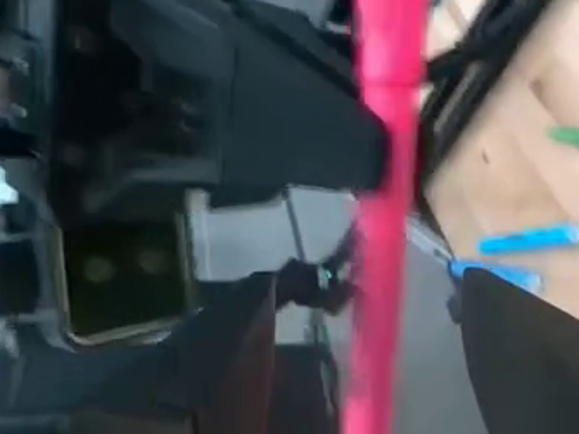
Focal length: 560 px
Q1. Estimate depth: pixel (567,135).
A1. 512mm

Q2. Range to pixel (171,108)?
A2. 125mm

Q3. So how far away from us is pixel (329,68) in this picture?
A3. 116mm

